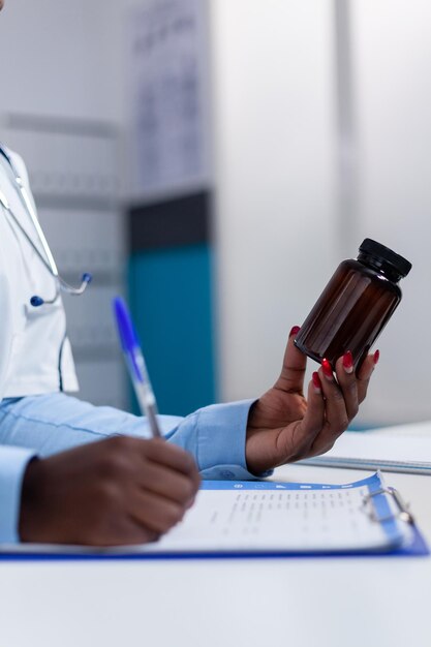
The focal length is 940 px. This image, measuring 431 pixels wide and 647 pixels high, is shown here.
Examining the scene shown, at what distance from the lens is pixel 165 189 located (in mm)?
3311

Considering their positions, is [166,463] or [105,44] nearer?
[166,463]

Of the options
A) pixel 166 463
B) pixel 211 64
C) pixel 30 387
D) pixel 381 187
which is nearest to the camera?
pixel 166 463

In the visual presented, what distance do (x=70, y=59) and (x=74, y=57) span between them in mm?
22

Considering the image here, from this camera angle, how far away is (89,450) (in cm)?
54

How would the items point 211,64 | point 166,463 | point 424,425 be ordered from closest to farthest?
point 166,463 → point 424,425 → point 211,64

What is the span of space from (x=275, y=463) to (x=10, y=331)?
1.07 ft

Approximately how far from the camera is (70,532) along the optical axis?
551mm

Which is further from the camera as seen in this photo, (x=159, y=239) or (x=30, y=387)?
(x=159, y=239)

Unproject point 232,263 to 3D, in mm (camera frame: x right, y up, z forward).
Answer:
(52, 188, 2928)

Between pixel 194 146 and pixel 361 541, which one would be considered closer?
pixel 361 541

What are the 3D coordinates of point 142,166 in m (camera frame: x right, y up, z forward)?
(-0.27, 0.57, 3.44)

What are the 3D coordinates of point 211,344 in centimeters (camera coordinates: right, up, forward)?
(-1, -7, 305)

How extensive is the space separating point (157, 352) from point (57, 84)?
1.03 m

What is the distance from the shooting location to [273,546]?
556mm

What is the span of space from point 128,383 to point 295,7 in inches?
57.0

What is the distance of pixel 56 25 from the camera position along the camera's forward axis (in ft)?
11.1

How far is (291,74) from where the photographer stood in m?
2.70

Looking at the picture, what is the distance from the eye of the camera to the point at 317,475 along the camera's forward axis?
36.7 inches

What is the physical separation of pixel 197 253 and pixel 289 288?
0.51 meters

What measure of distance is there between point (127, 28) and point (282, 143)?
41.2 inches

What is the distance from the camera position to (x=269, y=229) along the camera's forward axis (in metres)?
2.77

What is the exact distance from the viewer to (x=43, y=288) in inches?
43.8
